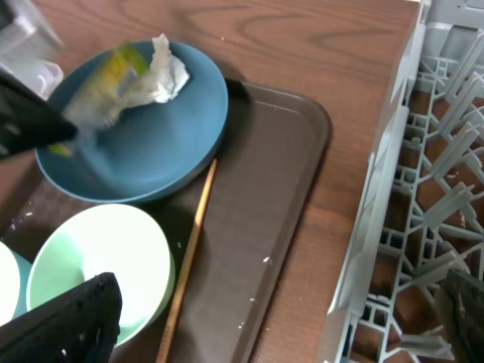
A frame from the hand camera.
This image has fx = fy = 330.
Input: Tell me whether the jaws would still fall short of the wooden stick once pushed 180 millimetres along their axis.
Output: No
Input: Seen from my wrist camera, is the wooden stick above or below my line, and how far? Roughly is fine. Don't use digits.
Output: One hundred sixty-five millimetres down
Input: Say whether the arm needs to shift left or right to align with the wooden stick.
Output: Left
